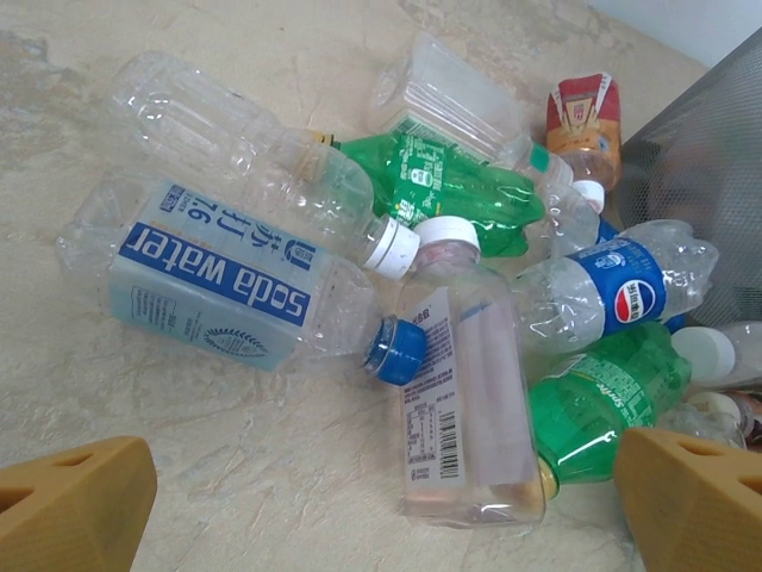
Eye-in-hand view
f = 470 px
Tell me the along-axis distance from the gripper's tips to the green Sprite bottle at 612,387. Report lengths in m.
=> Something like 0.135 m.
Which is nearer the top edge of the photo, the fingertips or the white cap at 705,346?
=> The white cap at 705,346 is closer to the top edge than the fingertips.
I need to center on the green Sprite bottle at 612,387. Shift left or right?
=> Right, no doubt.
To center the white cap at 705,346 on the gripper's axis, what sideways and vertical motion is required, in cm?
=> To center the white cap at 705,346 on the tool axis, the gripper moves 23.3 cm right and 11.2 cm down.
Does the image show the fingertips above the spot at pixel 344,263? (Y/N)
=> N.
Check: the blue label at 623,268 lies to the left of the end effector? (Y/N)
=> N.
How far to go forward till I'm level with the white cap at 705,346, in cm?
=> Roughly 20.7 cm ahead of the tips.
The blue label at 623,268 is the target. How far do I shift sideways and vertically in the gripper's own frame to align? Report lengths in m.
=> The in-plane displacement from the gripper axis to the blue label at 623,268 amounts to 0.141 m right and 0.038 m down.
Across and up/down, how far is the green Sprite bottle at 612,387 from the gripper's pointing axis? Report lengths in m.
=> It's 0.129 m right and 0.092 m down in the gripper's frame.
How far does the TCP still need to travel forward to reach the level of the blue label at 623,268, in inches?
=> Close to 6.9 in.
